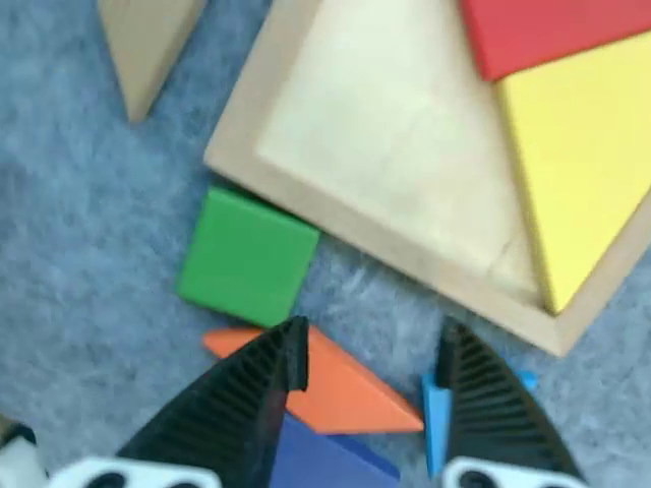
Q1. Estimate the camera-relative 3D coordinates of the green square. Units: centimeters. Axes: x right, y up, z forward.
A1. [-2.6, -0.5, 13.5]

